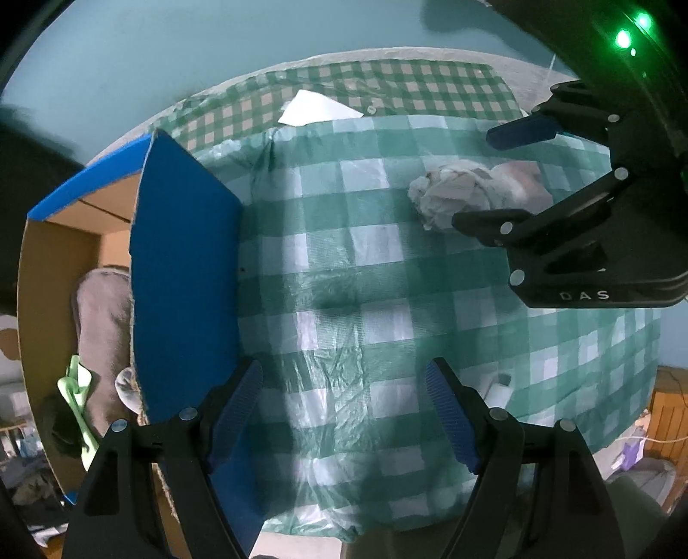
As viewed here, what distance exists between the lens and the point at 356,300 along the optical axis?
192mm

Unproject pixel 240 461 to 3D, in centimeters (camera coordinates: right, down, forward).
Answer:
(-8.0, 13.5, 16.4)

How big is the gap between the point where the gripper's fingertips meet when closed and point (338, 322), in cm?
6.2

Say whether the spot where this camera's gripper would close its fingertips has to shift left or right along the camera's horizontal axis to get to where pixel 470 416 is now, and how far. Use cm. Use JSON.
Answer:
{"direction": "right", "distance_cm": 4.1}

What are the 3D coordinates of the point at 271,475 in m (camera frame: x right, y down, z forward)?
(-0.062, 0.163, 0.183)

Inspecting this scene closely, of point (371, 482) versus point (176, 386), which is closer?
point (176, 386)

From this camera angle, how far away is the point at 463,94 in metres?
0.541

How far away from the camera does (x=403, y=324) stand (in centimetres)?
19.0

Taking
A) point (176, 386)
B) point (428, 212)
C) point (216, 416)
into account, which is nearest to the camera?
point (216, 416)

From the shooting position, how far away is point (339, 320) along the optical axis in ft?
0.629

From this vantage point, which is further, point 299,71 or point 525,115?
point 525,115

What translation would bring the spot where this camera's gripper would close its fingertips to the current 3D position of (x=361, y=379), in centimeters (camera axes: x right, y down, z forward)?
(1.4, 3.2, 5.7)

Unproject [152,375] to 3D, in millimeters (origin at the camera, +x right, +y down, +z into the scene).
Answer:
(-84, 38, 89)

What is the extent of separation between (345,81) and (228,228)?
0.627 metres

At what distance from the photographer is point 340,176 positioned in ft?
0.654

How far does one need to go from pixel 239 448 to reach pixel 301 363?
8.9 cm

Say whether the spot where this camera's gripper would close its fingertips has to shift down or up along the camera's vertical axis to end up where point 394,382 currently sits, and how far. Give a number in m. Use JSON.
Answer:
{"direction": "down", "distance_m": 0.035}

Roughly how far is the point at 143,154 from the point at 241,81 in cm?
69.7

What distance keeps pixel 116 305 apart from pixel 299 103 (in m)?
0.627

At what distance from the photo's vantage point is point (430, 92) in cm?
54.9

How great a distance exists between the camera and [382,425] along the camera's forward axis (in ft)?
0.604

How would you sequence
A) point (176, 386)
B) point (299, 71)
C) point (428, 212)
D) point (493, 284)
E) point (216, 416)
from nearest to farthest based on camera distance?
1. point (216, 416)
2. point (176, 386)
3. point (428, 212)
4. point (493, 284)
5. point (299, 71)

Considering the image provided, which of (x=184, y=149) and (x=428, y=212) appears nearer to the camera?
(x=184, y=149)

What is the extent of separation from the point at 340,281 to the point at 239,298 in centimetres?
8.0

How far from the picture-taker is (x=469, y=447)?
64 mm

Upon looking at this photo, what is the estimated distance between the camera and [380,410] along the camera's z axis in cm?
18.5

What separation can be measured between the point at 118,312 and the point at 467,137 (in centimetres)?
36.4
